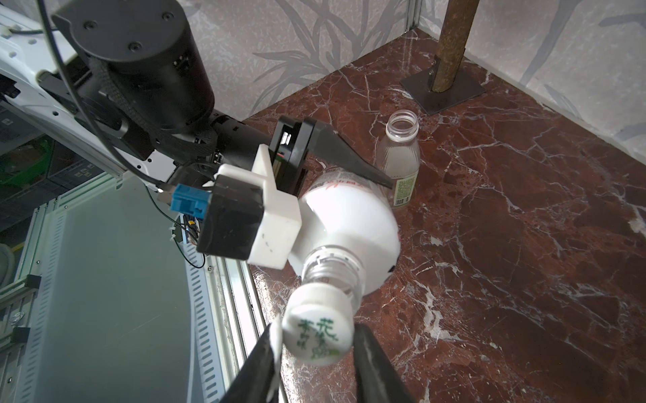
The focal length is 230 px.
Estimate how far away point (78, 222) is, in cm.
63.3
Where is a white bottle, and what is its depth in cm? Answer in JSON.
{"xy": [398, 148], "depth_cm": 31.0}
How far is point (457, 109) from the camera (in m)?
0.53
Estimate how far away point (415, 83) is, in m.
0.59
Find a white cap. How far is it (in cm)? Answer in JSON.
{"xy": [317, 319], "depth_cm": 8.2}
